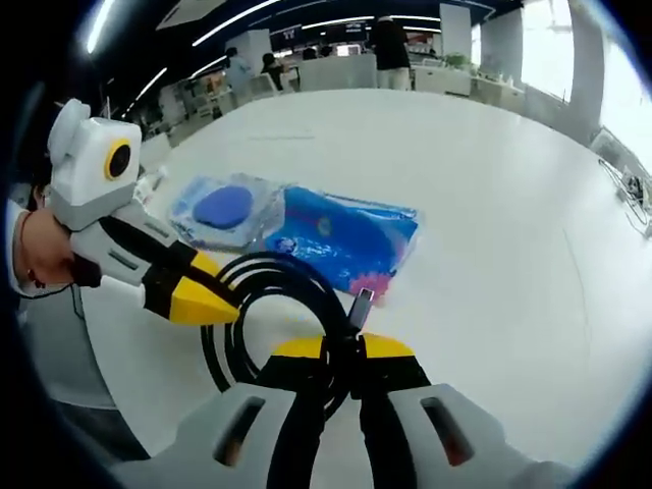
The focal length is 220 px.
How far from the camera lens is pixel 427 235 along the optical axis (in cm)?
20.3

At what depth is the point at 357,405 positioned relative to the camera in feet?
0.37

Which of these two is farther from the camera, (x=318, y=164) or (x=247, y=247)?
(x=318, y=164)

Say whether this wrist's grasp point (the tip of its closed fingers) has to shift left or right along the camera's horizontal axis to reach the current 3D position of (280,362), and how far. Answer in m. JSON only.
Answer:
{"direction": "left", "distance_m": 0.034}

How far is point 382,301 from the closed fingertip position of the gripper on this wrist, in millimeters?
45

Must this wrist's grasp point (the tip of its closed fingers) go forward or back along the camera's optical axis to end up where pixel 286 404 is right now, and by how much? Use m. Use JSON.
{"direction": "back", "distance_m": 0.079}

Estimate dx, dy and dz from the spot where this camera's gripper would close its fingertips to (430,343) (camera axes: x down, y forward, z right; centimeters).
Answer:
(2.3, 0.7, 5.7)

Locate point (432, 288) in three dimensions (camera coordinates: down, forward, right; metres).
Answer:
(0.043, 0.165, 0.079)

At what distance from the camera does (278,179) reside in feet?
1.01

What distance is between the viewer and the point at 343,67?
905 millimetres

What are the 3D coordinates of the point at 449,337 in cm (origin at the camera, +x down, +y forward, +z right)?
(7.6, 13.5, 8.5)

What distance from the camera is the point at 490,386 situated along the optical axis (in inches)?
3.90

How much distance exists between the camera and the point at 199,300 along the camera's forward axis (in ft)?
0.35

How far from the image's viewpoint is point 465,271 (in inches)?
6.69

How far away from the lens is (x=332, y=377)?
3.84 inches

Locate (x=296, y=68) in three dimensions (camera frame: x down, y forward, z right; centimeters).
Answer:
(-282.1, 275.2, -68.3)

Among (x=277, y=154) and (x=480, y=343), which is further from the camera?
(x=277, y=154)

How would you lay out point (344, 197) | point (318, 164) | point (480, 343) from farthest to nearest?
point (318, 164)
point (344, 197)
point (480, 343)

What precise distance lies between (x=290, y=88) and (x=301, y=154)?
3.27 metres

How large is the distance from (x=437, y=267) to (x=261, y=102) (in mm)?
1128

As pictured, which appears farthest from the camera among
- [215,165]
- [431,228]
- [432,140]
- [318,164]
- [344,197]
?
[215,165]

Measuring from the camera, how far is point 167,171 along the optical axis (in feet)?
1.58

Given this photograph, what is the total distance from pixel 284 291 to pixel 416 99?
0.75 m

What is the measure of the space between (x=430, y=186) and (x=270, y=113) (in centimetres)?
64.6

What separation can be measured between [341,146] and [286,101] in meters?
0.63

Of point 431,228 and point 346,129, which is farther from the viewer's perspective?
point 346,129
